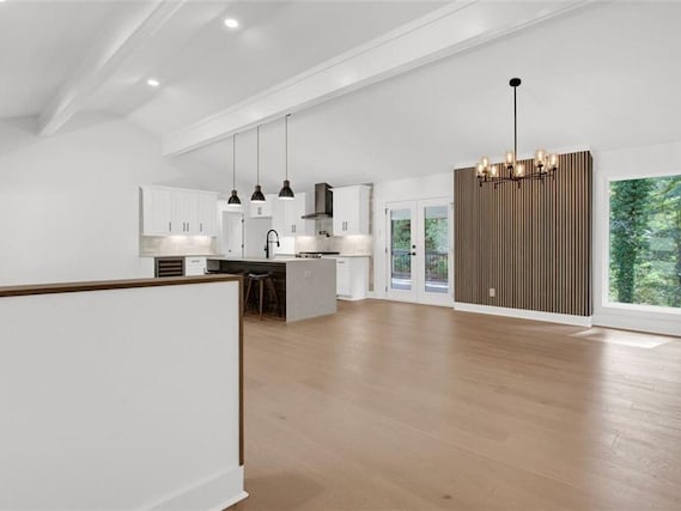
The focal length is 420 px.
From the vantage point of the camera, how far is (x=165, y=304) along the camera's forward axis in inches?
65.4

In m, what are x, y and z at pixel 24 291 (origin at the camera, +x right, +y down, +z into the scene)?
(-1.00, 0.11, 1.33)

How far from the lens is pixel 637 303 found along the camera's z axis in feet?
18.3

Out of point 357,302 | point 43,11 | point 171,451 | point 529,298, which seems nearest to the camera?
point 171,451

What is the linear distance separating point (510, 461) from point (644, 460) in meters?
0.69

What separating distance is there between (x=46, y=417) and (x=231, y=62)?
4809mm

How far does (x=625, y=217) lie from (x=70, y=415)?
6471 mm

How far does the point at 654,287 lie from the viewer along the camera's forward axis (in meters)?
5.43

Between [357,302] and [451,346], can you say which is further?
[357,302]

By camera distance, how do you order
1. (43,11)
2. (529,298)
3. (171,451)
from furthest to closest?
(529,298) > (43,11) > (171,451)

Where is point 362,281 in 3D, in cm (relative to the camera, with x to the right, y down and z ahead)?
(46, 56, 884)

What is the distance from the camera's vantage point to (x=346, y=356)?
416 centimetres

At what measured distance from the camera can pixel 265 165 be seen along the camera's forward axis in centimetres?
911

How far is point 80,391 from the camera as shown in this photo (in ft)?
4.81

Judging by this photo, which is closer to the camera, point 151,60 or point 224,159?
point 151,60

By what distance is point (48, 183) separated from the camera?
7.34m

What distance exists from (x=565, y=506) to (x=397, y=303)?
21.0 ft

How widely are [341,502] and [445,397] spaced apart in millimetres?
1461

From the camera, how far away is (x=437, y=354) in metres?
4.23

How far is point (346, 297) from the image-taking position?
8733mm

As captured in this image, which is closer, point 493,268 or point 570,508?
point 570,508

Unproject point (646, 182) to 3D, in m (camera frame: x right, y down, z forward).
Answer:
(4.04, -0.96, 5.48)

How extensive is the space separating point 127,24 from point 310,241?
6.60 metres
